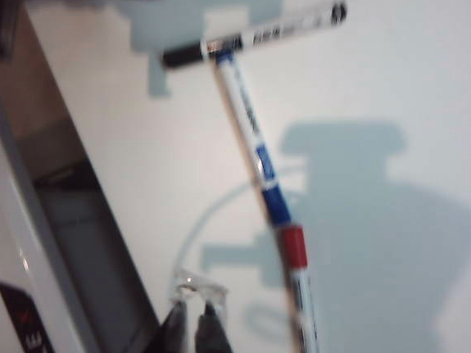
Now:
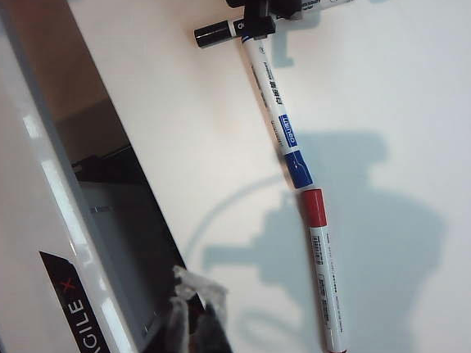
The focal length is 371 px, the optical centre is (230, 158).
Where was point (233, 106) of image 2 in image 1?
[206, 133]
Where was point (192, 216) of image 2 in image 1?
[159, 251]
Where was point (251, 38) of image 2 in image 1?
[227, 65]
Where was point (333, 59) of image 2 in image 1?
[316, 87]
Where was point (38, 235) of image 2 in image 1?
out of view
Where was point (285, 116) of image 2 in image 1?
[260, 148]
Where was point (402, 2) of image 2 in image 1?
[393, 27]
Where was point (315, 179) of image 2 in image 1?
[292, 217]
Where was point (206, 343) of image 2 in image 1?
on the gripper
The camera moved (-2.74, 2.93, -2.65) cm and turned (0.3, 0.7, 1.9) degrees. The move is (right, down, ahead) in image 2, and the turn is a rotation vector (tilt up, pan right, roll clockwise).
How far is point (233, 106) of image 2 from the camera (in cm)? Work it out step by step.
Same point in image 1: (206, 133)
Lens distortion: small
Without the rotation = (206, 133) rotated by (-0.3, -0.7, -1.9) degrees = (201, 136)
Parallax in x = 201 - 233 = -32 px
Pixels from centre = 201 - 230 = -29 px
Depth = (focal length × move right - pixels from centre × move ahead) / parallax = (371 × (-2.74) - (-29) × (-2.65)) / (-32) = (-1016.54 - 76.85) / (-32) = -1093.39 / (-32) = 34.2 cm
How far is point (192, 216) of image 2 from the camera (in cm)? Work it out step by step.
Same point in image 1: (159, 251)
Lens distortion: small
Without the rotation = (159, 251) rotated by (-0.3, -0.7, -1.9) degrees = (157, 256)
Parallax in y = 256 - 216 = 40 px
Pixels from centre = 256 - 158 = 98 px
Depth = (focal length × move down - pixels from centre × move ahead) / parallax = (371 × 2.93 - 98 × (-2.65)) / 40 = (1087.03 - (-259.7)) / 40 = 1346.73 / 40 = 33.7 cm
